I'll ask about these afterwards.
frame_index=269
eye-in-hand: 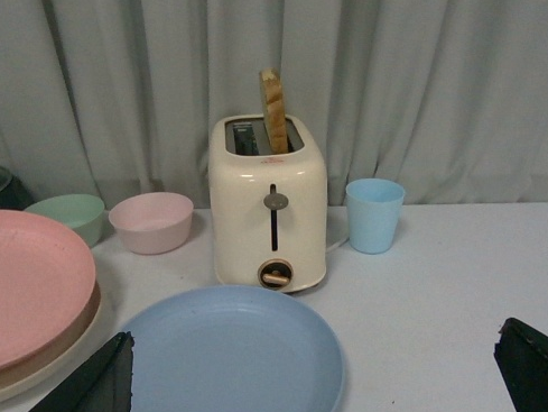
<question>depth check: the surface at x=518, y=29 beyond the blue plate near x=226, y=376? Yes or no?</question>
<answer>Yes.</answer>
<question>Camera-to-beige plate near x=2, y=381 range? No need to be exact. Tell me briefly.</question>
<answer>Estimated at 386 mm.</answer>
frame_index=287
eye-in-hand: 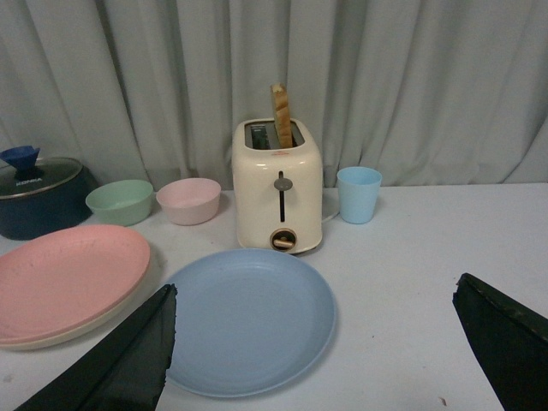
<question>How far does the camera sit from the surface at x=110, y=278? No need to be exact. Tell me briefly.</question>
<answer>About 488 mm.</answer>
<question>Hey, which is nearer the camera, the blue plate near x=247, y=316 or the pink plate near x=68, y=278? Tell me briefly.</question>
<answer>The blue plate, by the look of it.</answer>
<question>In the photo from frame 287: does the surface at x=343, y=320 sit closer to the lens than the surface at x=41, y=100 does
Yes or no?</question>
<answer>Yes.</answer>
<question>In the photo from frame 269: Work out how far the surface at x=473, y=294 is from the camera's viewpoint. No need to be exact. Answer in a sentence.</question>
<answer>The camera is 534 mm from the surface at x=473, y=294.</answer>
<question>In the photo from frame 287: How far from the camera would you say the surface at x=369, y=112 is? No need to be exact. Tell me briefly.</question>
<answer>Depth: 623 mm.</answer>
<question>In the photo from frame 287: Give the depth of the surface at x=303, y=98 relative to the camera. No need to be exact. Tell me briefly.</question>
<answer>About 599 mm from the camera.</answer>
